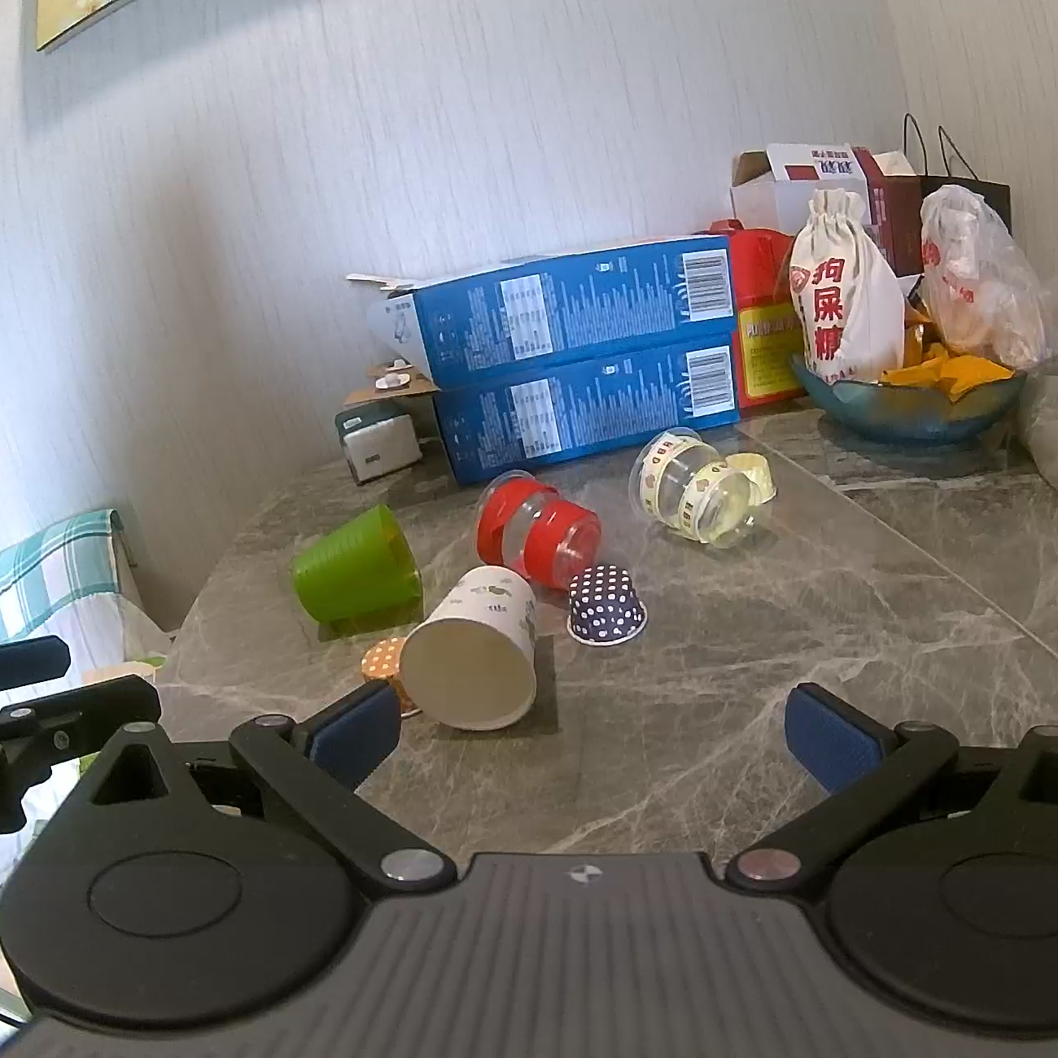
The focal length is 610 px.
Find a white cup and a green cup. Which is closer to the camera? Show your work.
White cup: pixel (468, 662), depth ≈ 29.2 cm
Green cup: pixel (355, 578), depth ≈ 40.0 cm
Comparison: 29.2 < 40.0
Closer: white cup
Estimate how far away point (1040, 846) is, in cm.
4.9
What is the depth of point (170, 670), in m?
0.403
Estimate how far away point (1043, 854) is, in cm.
4.7
